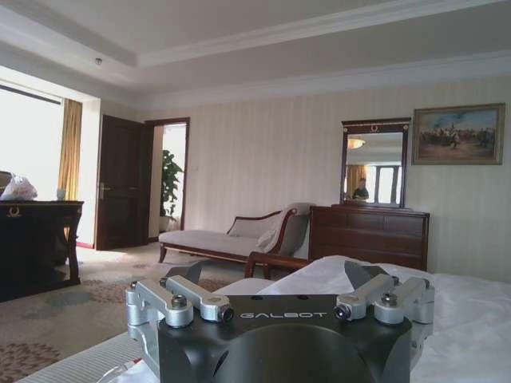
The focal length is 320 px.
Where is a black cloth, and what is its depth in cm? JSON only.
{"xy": [362, 193], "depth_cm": 355.8}
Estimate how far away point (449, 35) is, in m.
2.756
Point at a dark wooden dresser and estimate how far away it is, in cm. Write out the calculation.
Pixel: (370, 234)
Edges: (310, 232), (427, 240)
Span in the image = sqrt((427 - 310)^2 + (240 - 232)^2) = 117 px
True span ≈ 111.1 cm
Distance = focal length * true span / span in the image = 320 * 111.1 / 117 = 303.9 cm
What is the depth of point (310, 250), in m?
3.373
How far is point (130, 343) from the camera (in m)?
1.067
